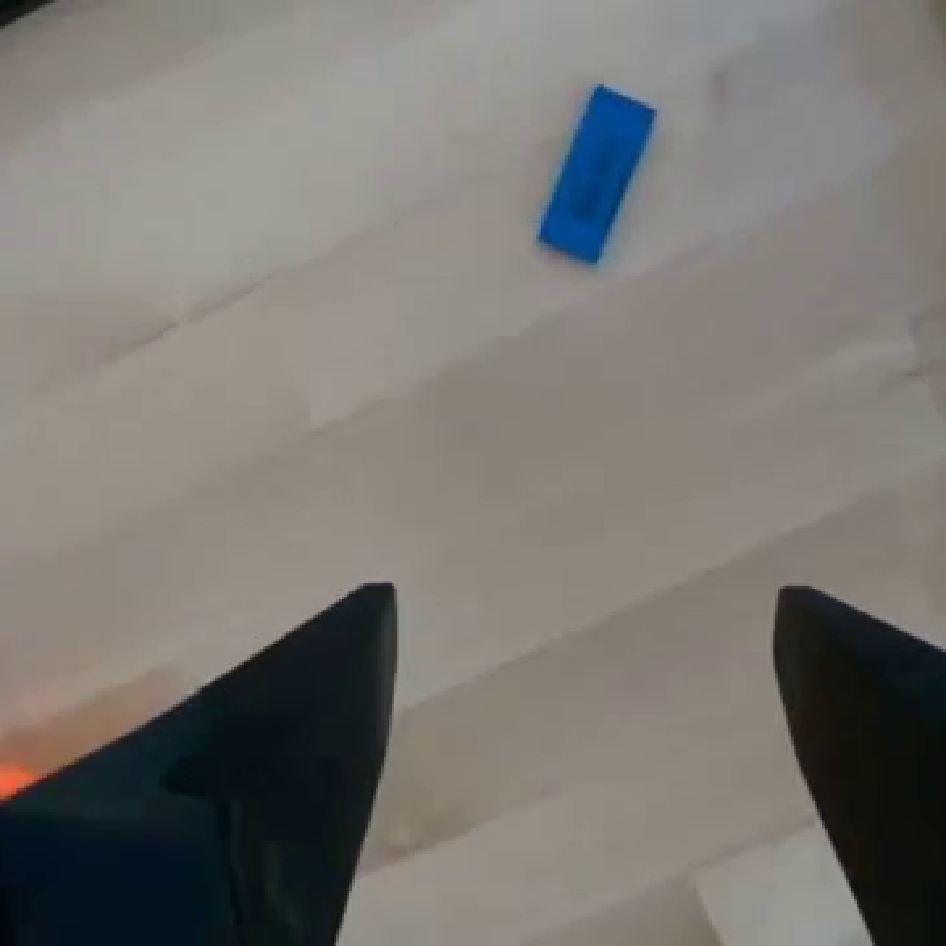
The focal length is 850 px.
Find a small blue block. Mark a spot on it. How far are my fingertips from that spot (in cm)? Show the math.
Where the fingertips would meet: at (595, 619), depth ≈ 10.9 cm
Small blue block: at (616, 122), depth ≈ 25.3 cm
Ahead = object depth - fingertip depth = 25.3 - 10.9 = 14.4 cm
Right of the fingertips ≈ 2.0 cm
Down from the fingertips ≈ -12.3 cm
Straight-line distance = √(ahead² + right² + down²) = √(14.4² + 2.0² + (-12.3)²) = 19.0 cm
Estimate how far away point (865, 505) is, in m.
0.272
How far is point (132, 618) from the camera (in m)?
0.281
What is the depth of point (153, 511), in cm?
27.6
